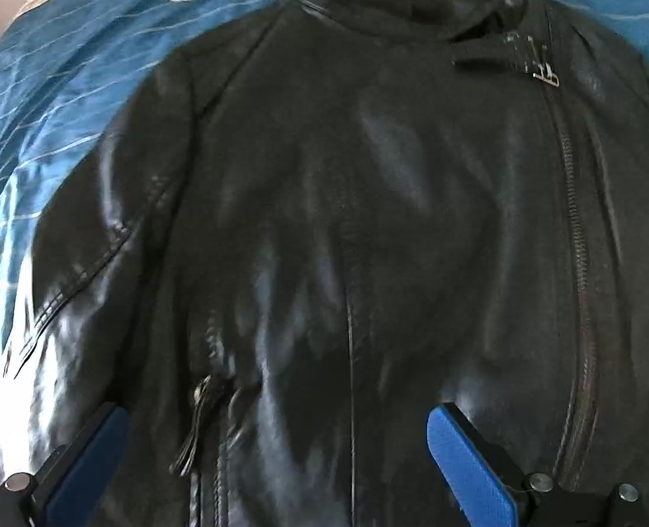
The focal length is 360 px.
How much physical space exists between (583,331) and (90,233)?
28.7cm

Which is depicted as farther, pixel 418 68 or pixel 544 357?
pixel 418 68

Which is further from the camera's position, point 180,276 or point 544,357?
point 180,276

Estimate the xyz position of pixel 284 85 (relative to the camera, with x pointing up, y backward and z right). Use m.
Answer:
(0.118, -0.219, -0.023)

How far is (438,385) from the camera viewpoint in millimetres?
158

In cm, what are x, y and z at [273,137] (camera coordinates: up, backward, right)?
(7.8, -21.1, -3.0)

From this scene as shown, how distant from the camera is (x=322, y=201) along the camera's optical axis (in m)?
0.196

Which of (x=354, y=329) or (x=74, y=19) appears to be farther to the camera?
(x=74, y=19)

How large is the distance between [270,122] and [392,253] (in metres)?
0.111

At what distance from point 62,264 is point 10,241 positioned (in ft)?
0.525

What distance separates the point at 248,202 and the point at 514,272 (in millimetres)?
148

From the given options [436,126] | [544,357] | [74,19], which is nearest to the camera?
[544,357]

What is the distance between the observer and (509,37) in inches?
7.64

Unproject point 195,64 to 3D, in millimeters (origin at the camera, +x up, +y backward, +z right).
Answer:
(152, -230, -90)

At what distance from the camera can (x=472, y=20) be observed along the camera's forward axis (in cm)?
20.5

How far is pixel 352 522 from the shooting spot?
140mm

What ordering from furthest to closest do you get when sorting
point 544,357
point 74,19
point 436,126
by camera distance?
point 74,19, point 436,126, point 544,357

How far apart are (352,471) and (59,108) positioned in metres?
0.433

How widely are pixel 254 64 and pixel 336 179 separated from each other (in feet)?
0.366

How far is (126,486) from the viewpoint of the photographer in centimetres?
16.6

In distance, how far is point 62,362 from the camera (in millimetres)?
165

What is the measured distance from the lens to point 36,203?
10.32 inches

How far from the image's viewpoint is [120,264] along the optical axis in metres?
0.189
